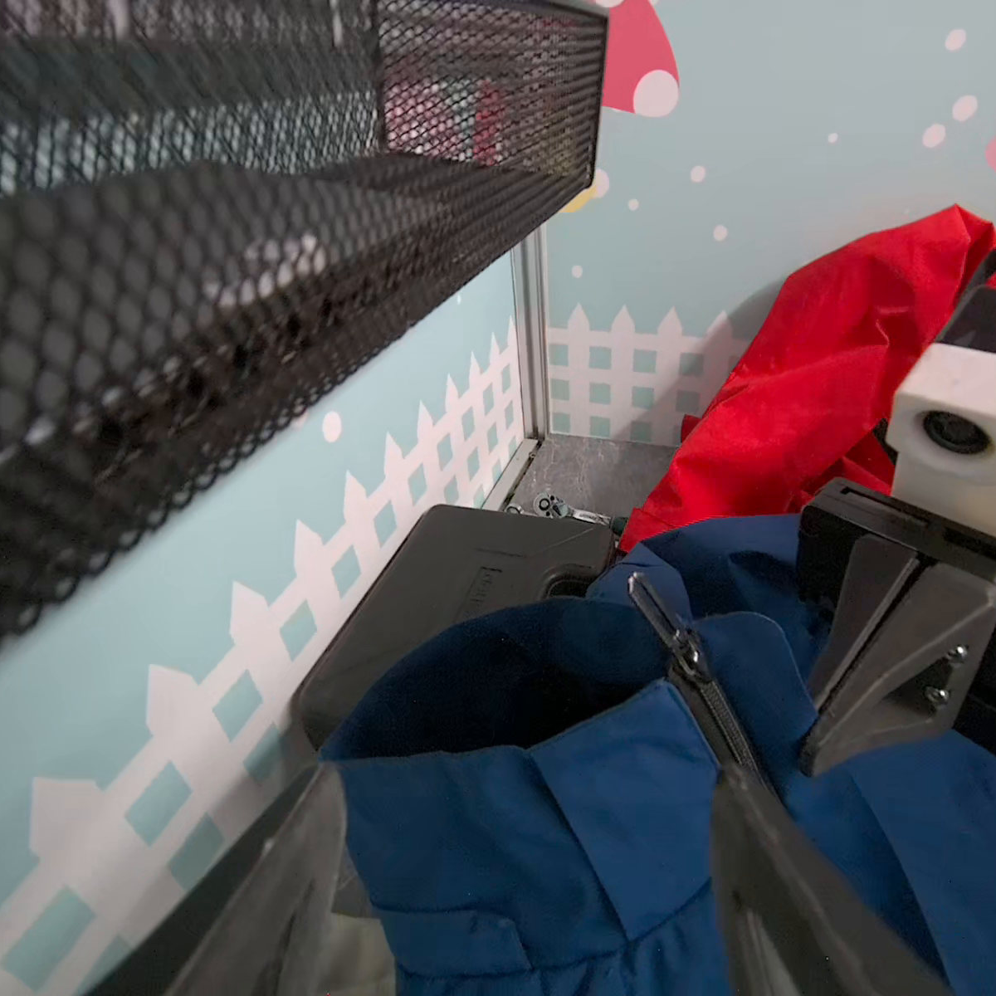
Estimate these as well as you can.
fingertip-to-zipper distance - 10.5 centimeters
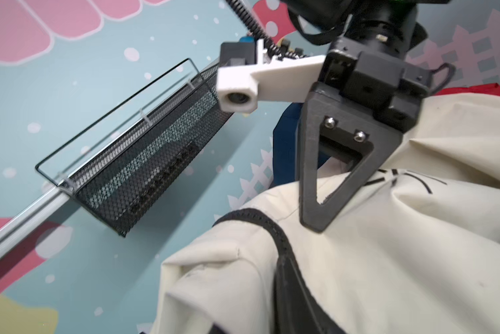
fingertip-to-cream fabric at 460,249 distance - 9.3 centimeters
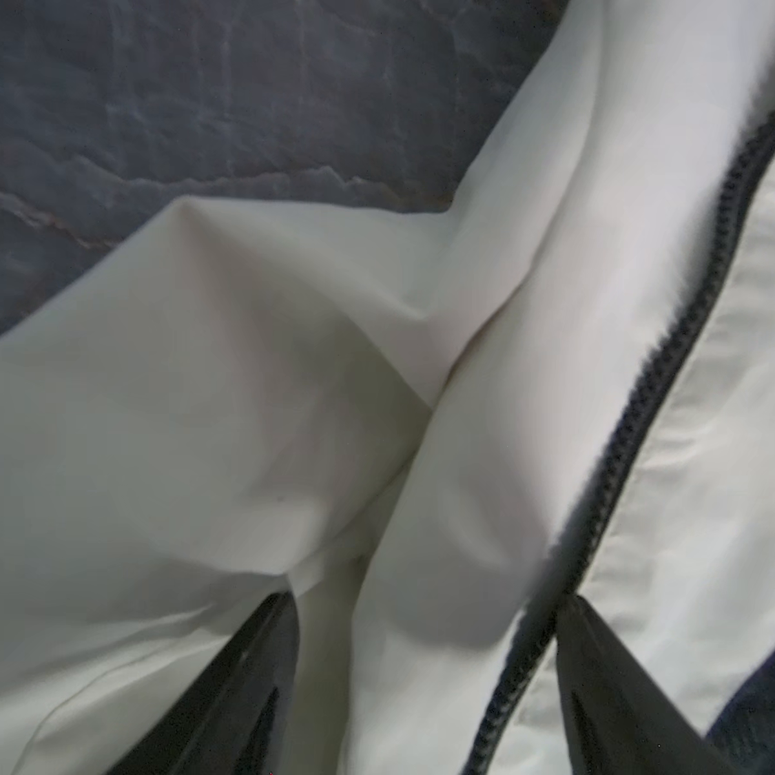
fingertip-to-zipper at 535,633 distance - 2.7 centimeters
